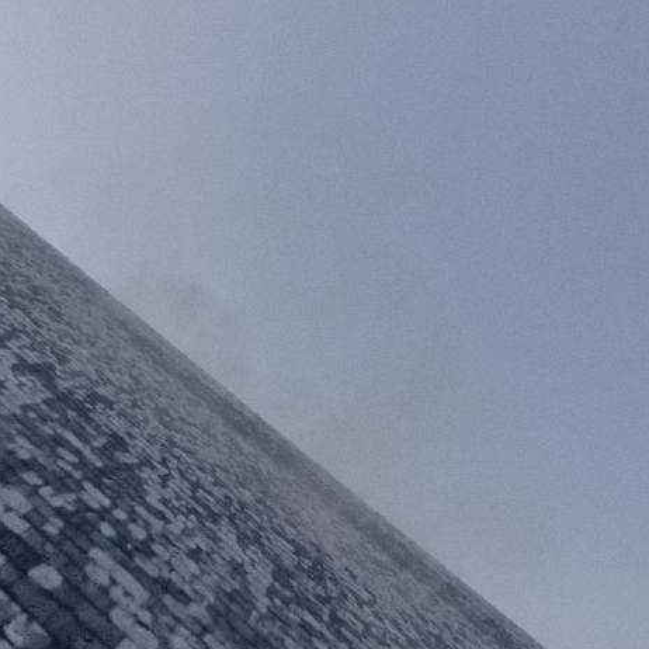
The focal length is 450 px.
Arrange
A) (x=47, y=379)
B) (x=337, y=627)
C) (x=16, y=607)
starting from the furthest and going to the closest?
(x=47, y=379) → (x=337, y=627) → (x=16, y=607)

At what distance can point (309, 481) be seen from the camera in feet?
38.3

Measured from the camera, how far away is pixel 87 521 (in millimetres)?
5741

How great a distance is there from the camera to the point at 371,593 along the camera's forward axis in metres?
8.73

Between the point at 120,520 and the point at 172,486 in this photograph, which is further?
the point at 172,486

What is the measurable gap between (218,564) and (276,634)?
1341 millimetres

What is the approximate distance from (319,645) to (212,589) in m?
1.94

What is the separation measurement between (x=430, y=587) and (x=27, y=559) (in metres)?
9.35

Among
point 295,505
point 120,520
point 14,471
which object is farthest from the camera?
point 295,505

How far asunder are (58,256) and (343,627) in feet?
41.3

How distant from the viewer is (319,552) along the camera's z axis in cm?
888

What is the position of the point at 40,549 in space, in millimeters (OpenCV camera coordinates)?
(-3302, 2626, 4954)

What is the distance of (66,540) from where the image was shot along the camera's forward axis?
528 centimetres

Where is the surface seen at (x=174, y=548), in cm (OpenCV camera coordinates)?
(-222, 334, 634)

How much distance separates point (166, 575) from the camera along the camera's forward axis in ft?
19.0

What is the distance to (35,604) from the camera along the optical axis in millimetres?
4391

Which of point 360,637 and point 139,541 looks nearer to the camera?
point 139,541

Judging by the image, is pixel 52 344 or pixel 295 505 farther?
pixel 295 505

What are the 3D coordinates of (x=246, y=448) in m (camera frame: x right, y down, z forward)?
(-1.96, 3.15, 10.96)

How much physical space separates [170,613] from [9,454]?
3.03 m

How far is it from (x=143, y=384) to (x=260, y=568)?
16.9 ft

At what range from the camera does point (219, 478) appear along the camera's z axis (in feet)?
29.2

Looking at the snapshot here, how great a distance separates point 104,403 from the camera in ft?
27.9
